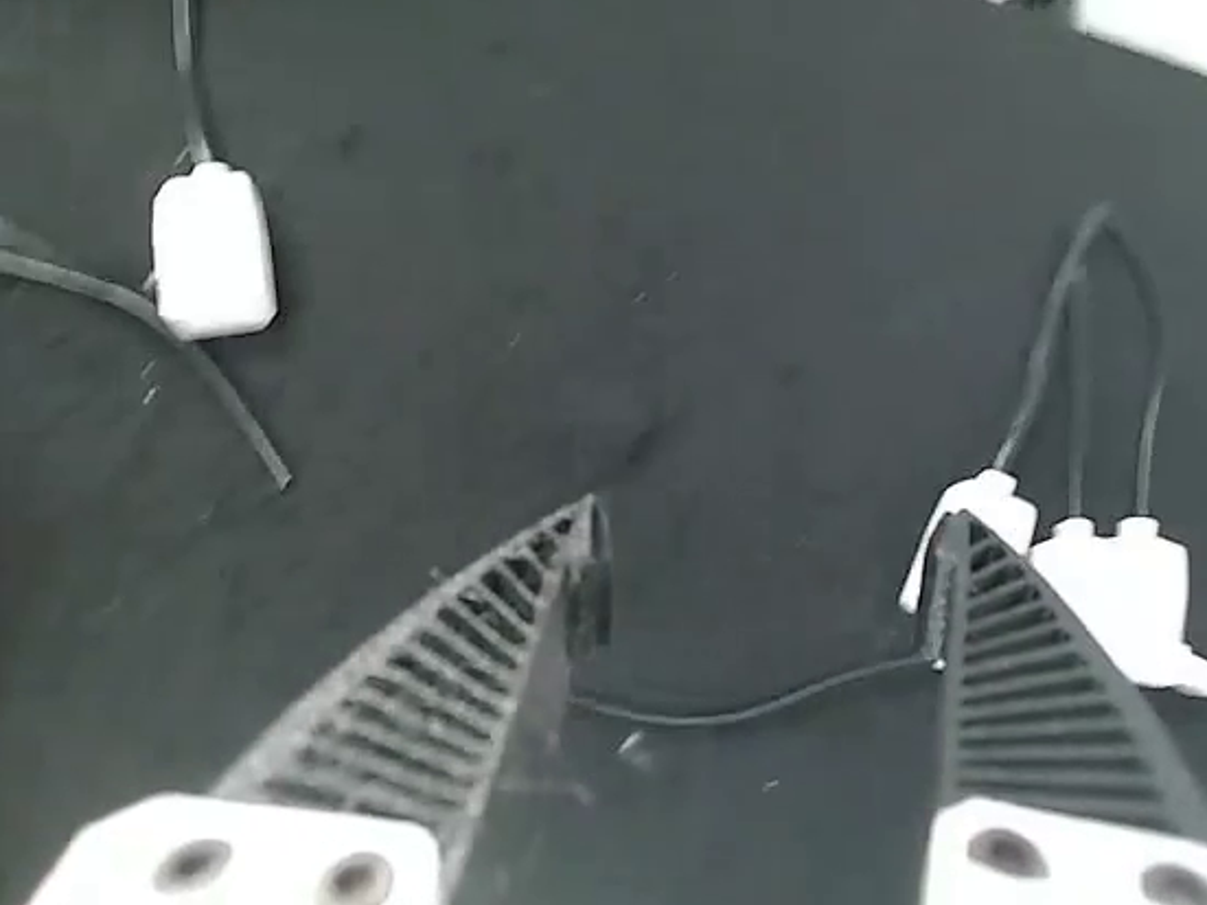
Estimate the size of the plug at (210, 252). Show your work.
Physical size ≈ 5.8 cm
Endpoints: (201, 162), (219, 336)
Apparent size = √((219 - 201)² + (336 - 162)²) = 175 px
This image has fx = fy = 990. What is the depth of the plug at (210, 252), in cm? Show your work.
Distance = focal length · physical size / apparent size = 990 · 5.8 / 175 = 32.8 cm
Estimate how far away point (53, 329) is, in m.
0.319
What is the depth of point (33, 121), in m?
0.334
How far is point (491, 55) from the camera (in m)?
0.371
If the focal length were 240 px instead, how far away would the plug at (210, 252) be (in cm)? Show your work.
Distance = focal length · physical size / apparent size = 240 · 5.8 / 175 = 8.0 cm
